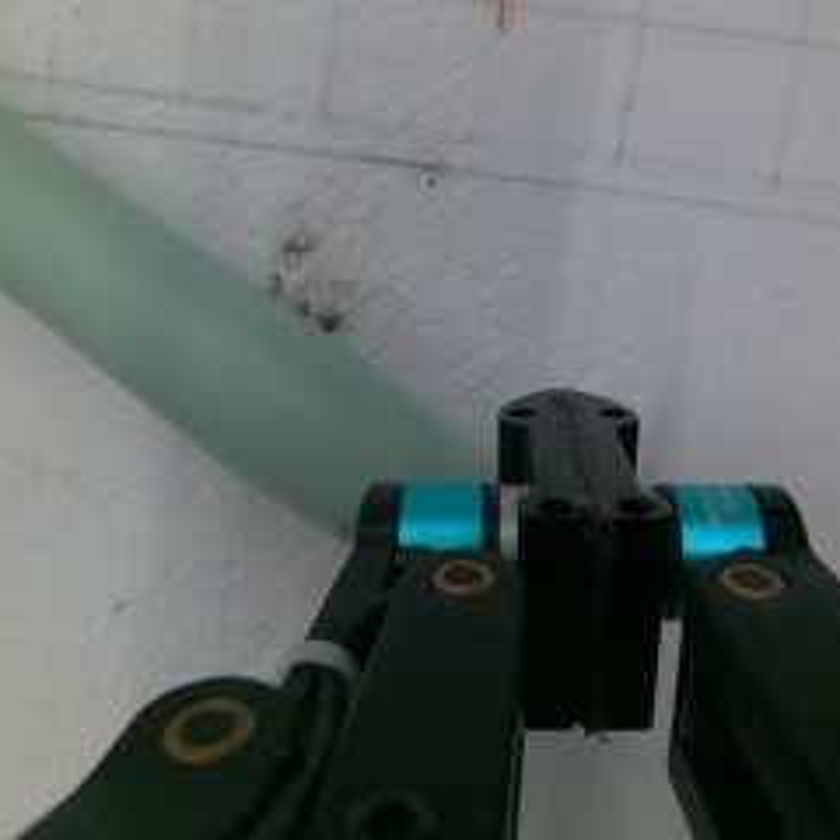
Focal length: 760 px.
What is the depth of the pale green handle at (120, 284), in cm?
11.9
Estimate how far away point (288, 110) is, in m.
0.12
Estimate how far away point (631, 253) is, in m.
0.12
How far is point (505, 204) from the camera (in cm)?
12.0
